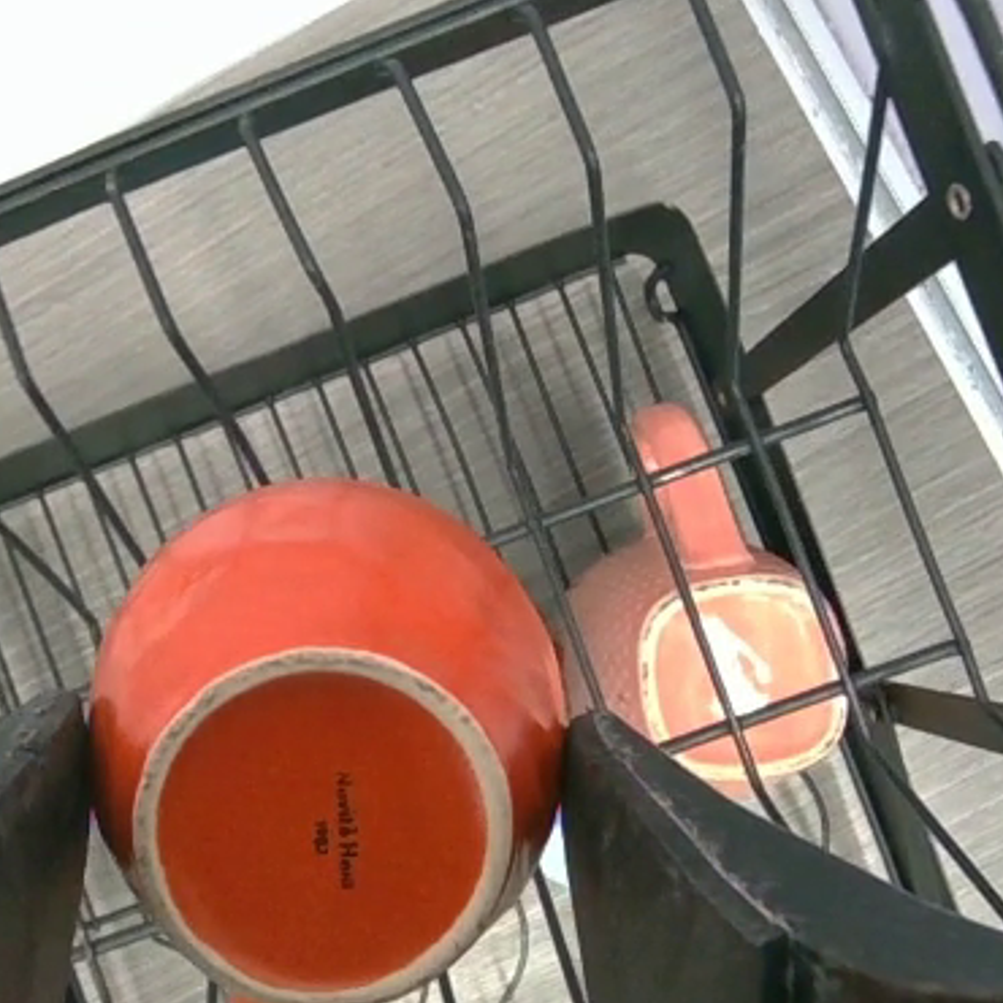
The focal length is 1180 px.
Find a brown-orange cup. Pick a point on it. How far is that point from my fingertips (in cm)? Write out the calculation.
Where the fingertips would meet: at (328, 731), depth ≈ 14.9 cm
Brown-orange cup: at (329, 689), depth ≈ 11.8 cm
Forward = object depth - fingertip depth = 11.8 - 14.9 = -3.1 cm
Right of the fingertips ≈ 0.1 cm
Down from the fingertips ≈ -0.8 cm
Distance = sqrt(forward^2 + right^2 + down^2) = sqrt((-3.1)^2 + 0.1^2 + (-0.8)^2) = 3.2 cm
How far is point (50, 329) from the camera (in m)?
0.435
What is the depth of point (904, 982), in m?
0.061
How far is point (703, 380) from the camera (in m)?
0.391
